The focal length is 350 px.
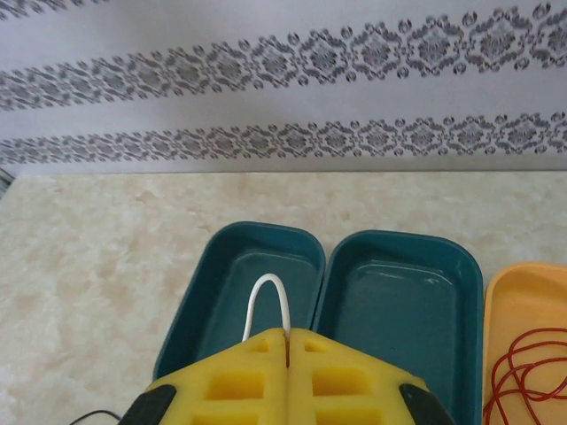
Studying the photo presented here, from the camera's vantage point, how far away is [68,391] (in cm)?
47.5

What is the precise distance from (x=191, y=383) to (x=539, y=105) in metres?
0.488

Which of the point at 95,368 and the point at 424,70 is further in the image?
the point at 95,368

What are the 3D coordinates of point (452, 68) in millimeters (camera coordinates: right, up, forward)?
(187, 164, 383)

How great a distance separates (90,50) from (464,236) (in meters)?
0.548

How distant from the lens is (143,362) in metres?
0.472

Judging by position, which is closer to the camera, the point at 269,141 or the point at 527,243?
the point at 527,243

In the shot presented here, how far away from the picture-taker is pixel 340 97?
44.4 centimetres

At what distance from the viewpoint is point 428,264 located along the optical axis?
43.3 cm

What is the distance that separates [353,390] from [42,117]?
693mm

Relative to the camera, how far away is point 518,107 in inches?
16.07

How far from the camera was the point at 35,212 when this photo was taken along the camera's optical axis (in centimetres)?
68.7

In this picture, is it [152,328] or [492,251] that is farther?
[152,328]

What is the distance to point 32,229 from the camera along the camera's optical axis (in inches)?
26.13

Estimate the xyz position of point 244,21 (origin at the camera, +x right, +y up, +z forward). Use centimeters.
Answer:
(-4.4, 21.4, 38.1)

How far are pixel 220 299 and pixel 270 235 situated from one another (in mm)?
115

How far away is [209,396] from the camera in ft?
0.213

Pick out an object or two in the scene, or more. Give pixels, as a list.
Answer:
- white cable (267, 279)
